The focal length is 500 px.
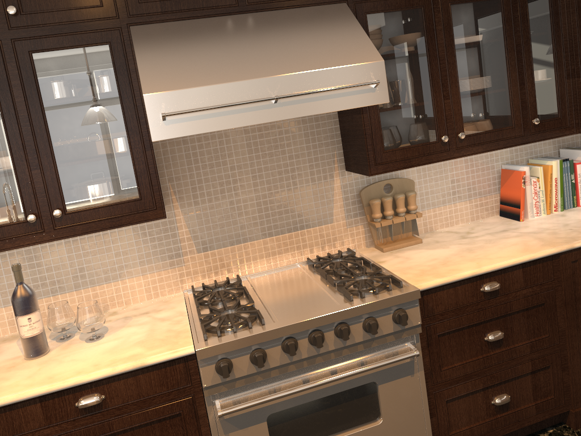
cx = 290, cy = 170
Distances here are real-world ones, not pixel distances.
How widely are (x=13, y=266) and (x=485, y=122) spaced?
219cm

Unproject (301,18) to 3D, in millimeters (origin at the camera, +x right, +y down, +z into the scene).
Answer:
(47, -642, 2115)

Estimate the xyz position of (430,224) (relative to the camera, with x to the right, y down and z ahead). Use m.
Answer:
(0.78, 0.30, 2.78)

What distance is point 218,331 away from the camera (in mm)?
1870

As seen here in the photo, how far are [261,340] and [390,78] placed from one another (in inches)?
50.7

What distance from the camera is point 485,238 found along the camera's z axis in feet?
8.28

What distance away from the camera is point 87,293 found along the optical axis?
2323 millimetres

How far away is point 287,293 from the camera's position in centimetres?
221

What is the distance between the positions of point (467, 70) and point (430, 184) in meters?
0.66

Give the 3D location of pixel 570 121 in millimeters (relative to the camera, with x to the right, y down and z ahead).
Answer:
(1456, -254, 2604)

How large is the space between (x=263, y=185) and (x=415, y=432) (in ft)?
4.24

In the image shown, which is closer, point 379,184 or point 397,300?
point 397,300

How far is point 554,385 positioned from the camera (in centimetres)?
235

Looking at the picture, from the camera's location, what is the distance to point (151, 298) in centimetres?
240

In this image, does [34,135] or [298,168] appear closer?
[34,135]

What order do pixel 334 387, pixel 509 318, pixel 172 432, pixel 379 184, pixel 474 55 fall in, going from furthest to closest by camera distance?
pixel 379 184
pixel 474 55
pixel 509 318
pixel 334 387
pixel 172 432

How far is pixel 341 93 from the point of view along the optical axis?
1939 millimetres

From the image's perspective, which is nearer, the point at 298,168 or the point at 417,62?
the point at 417,62

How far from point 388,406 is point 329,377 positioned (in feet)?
1.10

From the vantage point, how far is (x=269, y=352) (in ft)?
6.21

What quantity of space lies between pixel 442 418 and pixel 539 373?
1.72 ft

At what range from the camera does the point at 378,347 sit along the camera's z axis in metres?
2.05

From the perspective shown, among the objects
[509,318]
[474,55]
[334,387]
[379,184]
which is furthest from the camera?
[379,184]
